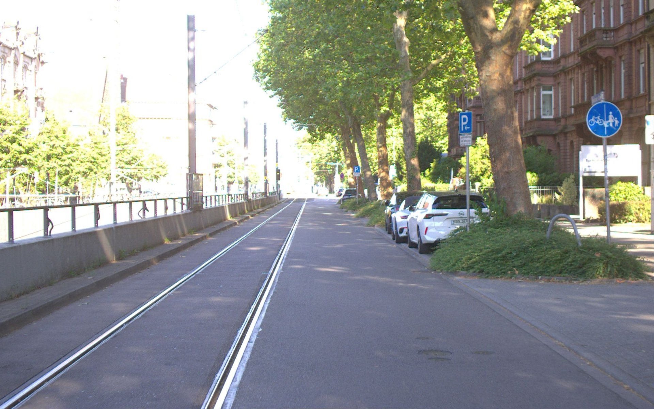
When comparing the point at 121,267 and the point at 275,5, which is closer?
the point at 121,267

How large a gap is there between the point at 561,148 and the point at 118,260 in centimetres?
5917

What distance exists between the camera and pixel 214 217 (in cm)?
3993

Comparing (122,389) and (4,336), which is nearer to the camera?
(122,389)

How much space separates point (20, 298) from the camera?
14.3 meters

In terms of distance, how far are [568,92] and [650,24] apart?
18519 mm

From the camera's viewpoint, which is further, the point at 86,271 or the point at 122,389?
the point at 86,271

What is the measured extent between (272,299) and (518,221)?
8.31 meters

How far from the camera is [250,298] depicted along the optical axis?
1559 cm

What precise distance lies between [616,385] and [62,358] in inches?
188

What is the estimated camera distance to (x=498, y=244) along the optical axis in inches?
775

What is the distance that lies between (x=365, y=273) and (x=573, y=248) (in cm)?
378

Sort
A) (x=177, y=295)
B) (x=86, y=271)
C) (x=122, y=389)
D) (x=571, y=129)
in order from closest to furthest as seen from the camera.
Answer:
(x=122, y=389) → (x=177, y=295) → (x=86, y=271) → (x=571, y=129)

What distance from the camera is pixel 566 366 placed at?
10.1 m

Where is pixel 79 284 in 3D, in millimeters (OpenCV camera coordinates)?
(-3417, 1166, 16270)

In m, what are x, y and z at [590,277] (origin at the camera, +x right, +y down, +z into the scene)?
(4.07, 1.17, 17.90)

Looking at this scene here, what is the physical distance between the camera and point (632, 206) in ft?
124

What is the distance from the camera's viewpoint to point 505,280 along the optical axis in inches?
738

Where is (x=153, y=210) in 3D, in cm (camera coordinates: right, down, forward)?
(-396, 24, 2698)

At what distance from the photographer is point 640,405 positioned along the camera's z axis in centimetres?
840

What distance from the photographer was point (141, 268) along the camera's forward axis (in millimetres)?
20538

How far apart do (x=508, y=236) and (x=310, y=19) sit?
112 feet

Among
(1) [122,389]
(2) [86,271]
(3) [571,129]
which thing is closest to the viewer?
(1) [122,389]
